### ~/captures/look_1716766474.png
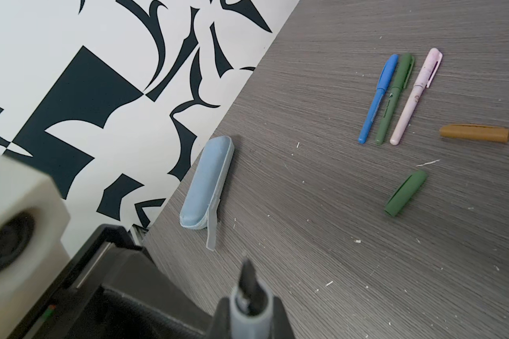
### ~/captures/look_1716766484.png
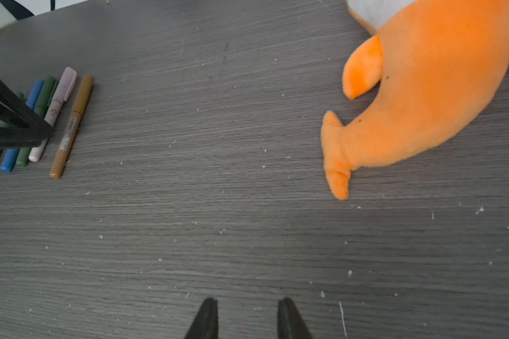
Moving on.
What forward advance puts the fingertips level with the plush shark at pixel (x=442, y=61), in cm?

About 10.0 cm

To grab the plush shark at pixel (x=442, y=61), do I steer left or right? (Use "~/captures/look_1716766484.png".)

Right

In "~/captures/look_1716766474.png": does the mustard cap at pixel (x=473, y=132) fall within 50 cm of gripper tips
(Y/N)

Y

